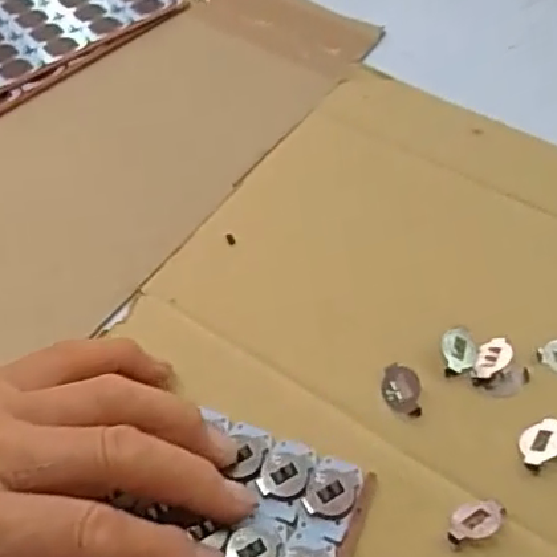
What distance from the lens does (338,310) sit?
342mm

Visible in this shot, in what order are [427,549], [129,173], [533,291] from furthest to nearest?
[129,173] → [533,291] → [427,549]

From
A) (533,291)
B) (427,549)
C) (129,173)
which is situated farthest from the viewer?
(129,173)

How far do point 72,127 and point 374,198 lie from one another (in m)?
0.163

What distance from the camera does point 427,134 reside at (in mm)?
404

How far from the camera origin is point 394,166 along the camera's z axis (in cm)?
39.4

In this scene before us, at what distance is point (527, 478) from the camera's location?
0.292m

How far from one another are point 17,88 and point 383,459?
28.4 cm

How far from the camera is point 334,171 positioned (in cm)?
39.3

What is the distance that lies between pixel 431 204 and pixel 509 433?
12.6 cm

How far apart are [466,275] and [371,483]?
0.377 ft

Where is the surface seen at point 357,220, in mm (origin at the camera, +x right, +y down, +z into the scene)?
(38, -28, 377)

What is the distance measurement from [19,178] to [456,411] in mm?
242

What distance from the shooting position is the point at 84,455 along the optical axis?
0.806 feet

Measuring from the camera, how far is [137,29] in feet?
1.493

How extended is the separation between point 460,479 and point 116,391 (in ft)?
0.433

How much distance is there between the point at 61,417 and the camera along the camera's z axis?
0.836 ft

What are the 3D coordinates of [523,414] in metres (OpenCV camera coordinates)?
(0.095, 0.053, 0.307)

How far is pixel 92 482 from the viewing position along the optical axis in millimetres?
245

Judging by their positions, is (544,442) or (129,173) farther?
(129,173)

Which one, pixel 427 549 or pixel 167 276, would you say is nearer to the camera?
pixel 427 549

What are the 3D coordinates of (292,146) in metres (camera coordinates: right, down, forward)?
(0.007, -0.069, 0.401)
